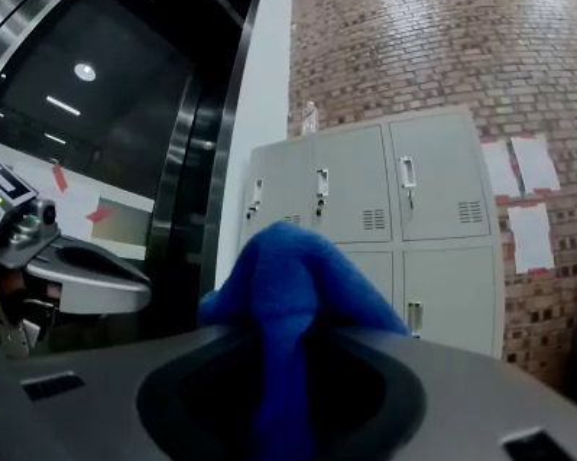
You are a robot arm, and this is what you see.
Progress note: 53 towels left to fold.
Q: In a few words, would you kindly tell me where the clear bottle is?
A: On top of the lockers.
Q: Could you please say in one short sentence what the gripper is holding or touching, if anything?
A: The gripper appears to be holding a piece of soft fabric.
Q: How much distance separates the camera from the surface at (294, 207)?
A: Estimated at 0.810 m.
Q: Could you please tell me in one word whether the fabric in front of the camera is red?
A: Blue.
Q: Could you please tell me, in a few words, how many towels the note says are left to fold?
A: 53 towels.
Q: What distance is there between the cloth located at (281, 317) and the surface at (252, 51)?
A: Around 1.506 m, point to point.
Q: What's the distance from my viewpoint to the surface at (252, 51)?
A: Close to 1.070 m.
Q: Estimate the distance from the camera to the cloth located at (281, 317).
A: The depth is 0.091 m.
